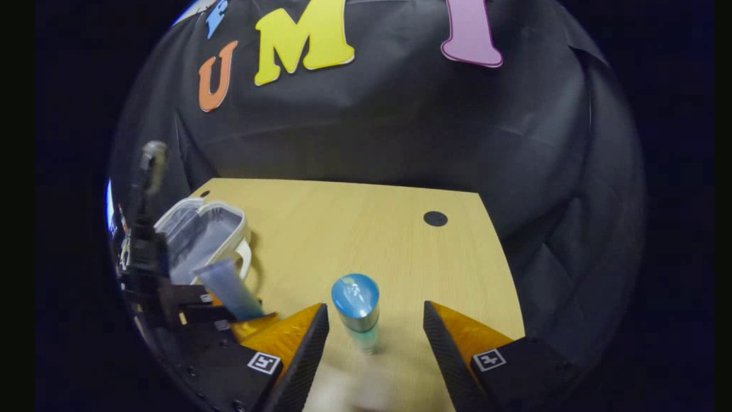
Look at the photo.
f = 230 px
the spot at (x=408, y=90) depth (from camera) (centimeters): 47.0
the spot at (x=257, y=343) depth (from camera) (centimeters): 8.3
the spot at (x=537, y=282) depth (from camera) (centimeters): 69.5
the spot at (x=481, y=232) depth (from camera) (centimeters): 44.5
the spot at (x=526, y=304) depth (from camera) (centimeters): 73.4
the spot at (x=523, y=159) depth (from camera) (centimeters): 51.2
